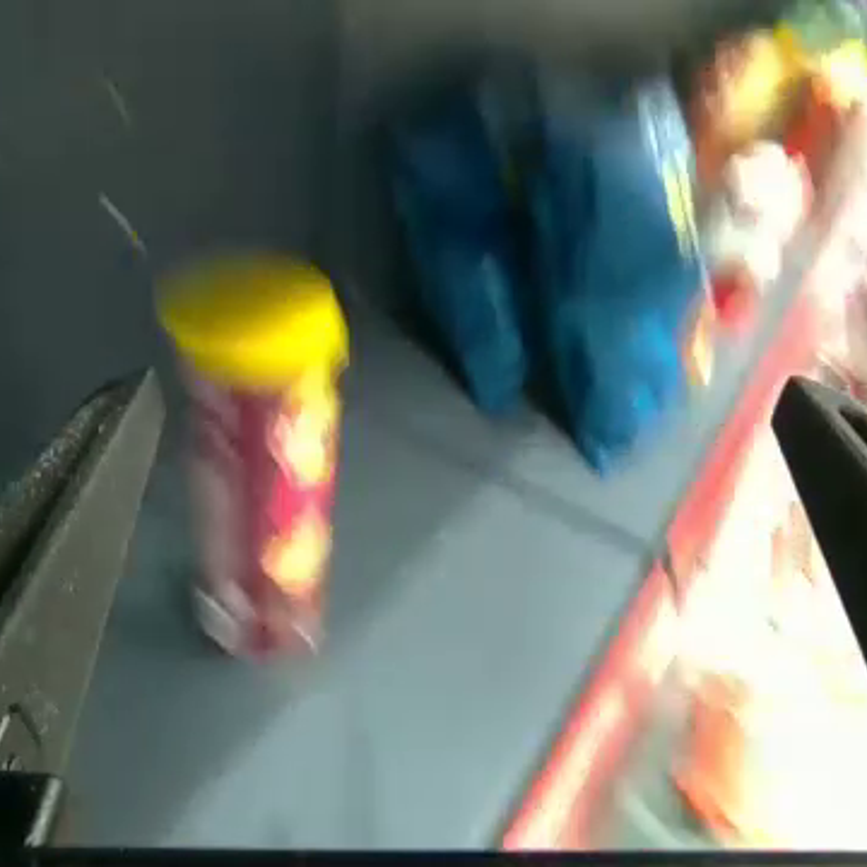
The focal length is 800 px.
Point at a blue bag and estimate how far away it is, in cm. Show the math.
Location: (624, 311)
Edge pixels: (540, 278), (703, 267)
Size in the image = sqrt((703 - 540)**2 + (278 - 267)**2) = 163 px
True size ~ 9.7 cm
Distance from the camera = focal length * true size / size in the image = 800 * 9.7 / 163 = 47.6 cm
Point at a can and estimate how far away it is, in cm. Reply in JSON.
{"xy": [249, 309], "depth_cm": 27.7}
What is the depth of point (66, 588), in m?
0.091
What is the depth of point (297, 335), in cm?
27.1
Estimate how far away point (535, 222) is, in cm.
49.2
